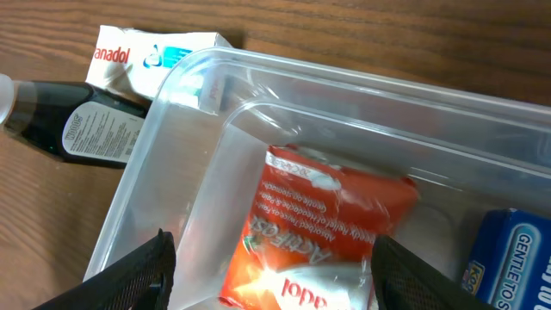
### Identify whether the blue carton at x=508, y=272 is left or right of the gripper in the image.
right

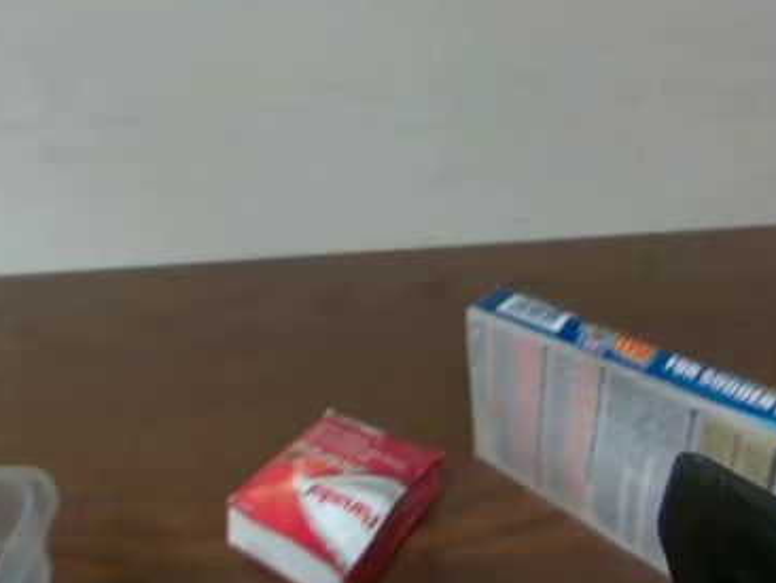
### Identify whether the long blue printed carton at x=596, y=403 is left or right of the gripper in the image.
right

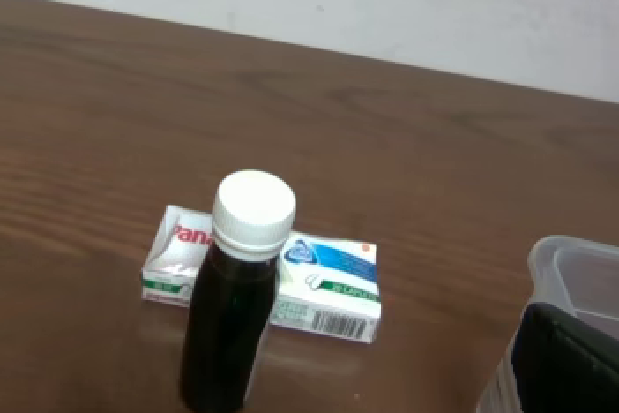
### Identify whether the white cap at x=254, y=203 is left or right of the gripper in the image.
right

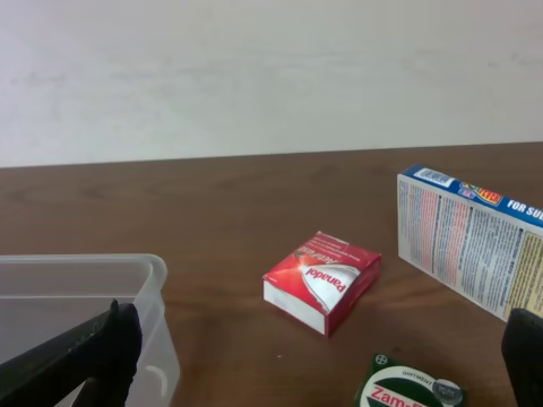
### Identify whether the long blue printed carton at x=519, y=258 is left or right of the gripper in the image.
right

